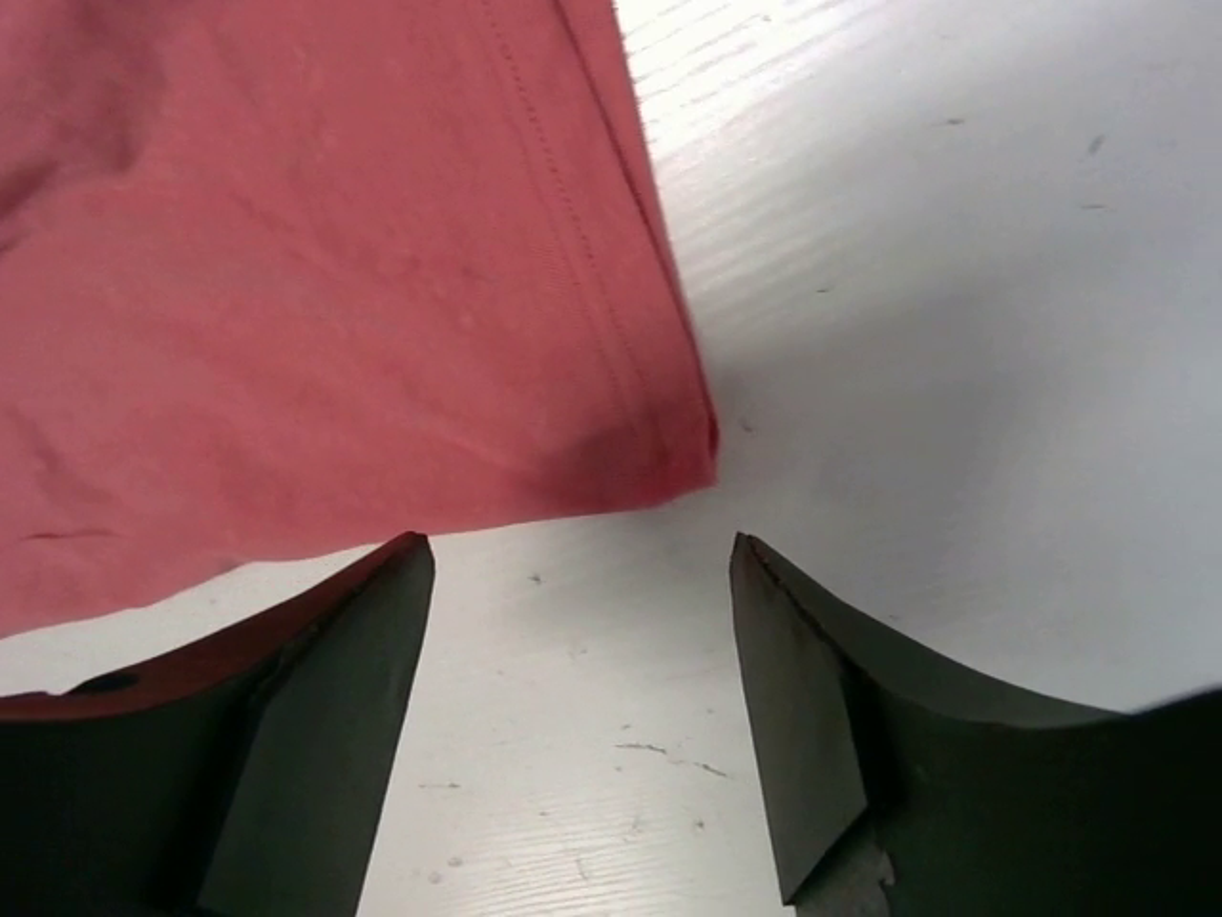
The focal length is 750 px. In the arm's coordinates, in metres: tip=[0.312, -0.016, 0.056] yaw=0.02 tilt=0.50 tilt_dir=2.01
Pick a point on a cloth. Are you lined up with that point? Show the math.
Cloth: at (340, 285)
Where the gripper would land: (625, 463)
Gap right in the image ≈ -0.073 m
Gap up in the image ≈ 0.040 m
Image right, in the arm's axes = (cos(yaw), sin(yaw)) = (cos(0.02), sin(0.02)) = (1.000, 0.020)
Image up, in the arm's axes = (-sin(yaw), cos(yaw)) = (-0.020, 1.000)
Move = gap right × image right + gap up × image up = -0.073 × (1.000, 0.020) + 0.040 × (-0.020, 1.000) = (-0.074, 0.039) m
New position = tip + move = (0.312, -0.016) + (-0.074, 0.039) = (0.238, 0.023) m
Distance to move = √((-0.074)² + 0.039²) = 0.084 m
Lined up (within 0.02 m)? 0.084 ≥ 0.02, so no
